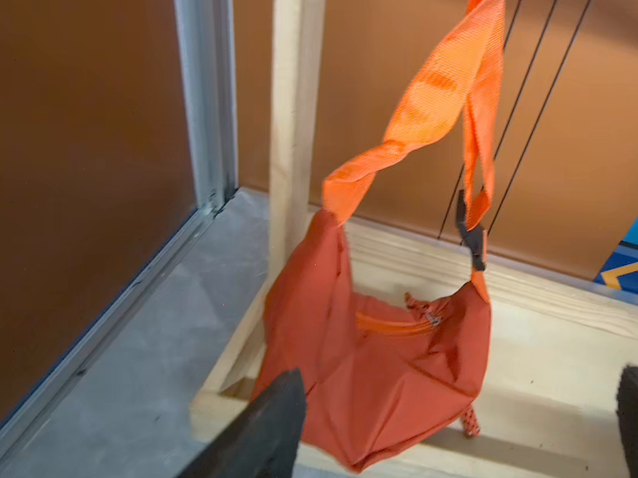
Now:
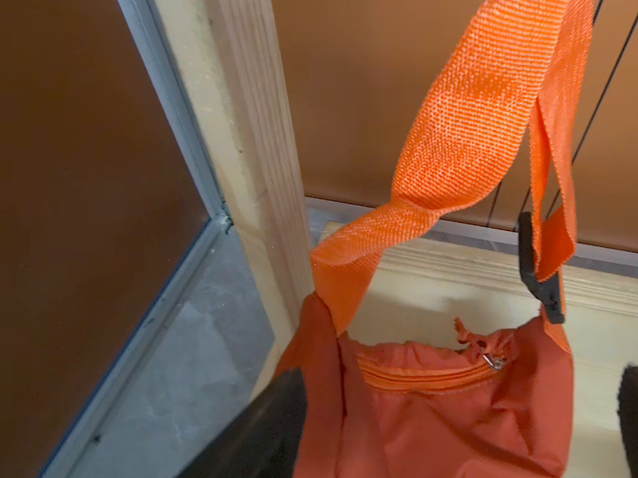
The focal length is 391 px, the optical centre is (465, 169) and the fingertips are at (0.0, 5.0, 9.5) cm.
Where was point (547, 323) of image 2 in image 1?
[473, 274]
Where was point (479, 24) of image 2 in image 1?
[439, 50]
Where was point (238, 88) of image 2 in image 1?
[302, 56]
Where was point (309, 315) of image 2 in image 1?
[321, 218]
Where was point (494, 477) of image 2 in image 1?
[424, 387]
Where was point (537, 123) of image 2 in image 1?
[468, 111]
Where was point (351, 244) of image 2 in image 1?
[358, 167]
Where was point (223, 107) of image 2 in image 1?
[294, 65]
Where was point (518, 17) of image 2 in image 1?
[459, 51]
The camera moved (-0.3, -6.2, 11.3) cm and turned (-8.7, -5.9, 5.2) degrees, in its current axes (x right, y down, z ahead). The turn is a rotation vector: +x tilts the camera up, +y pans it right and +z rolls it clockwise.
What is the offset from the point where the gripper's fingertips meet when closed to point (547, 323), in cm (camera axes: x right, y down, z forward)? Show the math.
Same point in image 1: (473, 274)
Lens distortion: small
Corrected for the turn = (473, 274) rotated by (8.7, 5.9, -5.2) degrees = (519, 210)
Shift in y = 210 - 323 = -113 px
Pixels from centre = 210 - 169 = 41 px
Depth = (focal length · move down - pixels from centre · move ahead) / shift = (391 · (-6.2) - 41 · 11.3) / (-113) = (-2424.2 - 463.3) / (-113) = -2887.5 / (-113) = 25.6 cm
Right of the camera ≈ 5.4 cm
Down from the camera ≈ 9.5 cm
From the fingertips = (right, down, depth) - fingertips = (5.4, 9.5, 25.6) - (0.0, 5.0, 9.5) = (5.4, 4.5, 16.1) cm
If I closed now, would that point be between the fingertips? no
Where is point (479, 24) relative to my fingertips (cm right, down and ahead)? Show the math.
Same point in image 1: (439, 50)
Lens distortion: small, but non-square pixels can throw off triangulation
Estimated depth ≈ 10.4 cm
Right of the camera ≈ 0.4 cm
Down from the camera ≈ -3.6 cm
From the fingertips = (right, down, depth) - fingertips = (0.4, -3.6, 10.4) - (0.0, 5.0, 9.5) = (0.4, -8.6, 0.9) cm
If I closed now, would that point be between the fingertips? no
